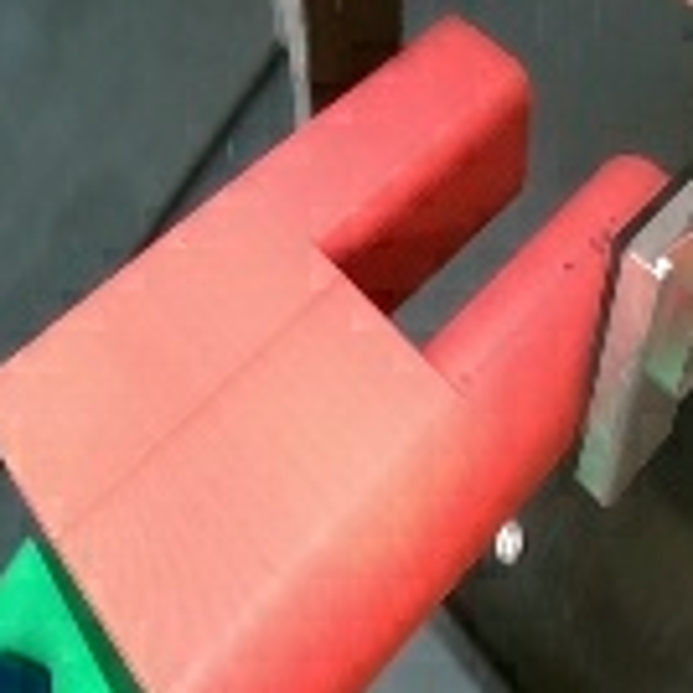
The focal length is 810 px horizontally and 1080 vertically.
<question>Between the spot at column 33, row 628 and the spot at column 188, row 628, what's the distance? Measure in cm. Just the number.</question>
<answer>25.5</answer>
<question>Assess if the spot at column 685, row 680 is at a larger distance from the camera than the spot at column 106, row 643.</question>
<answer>Nope.</answer>
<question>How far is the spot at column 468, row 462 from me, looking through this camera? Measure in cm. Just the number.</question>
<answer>12.5</answer>
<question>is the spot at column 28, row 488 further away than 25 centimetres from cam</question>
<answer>Nope.</answer>
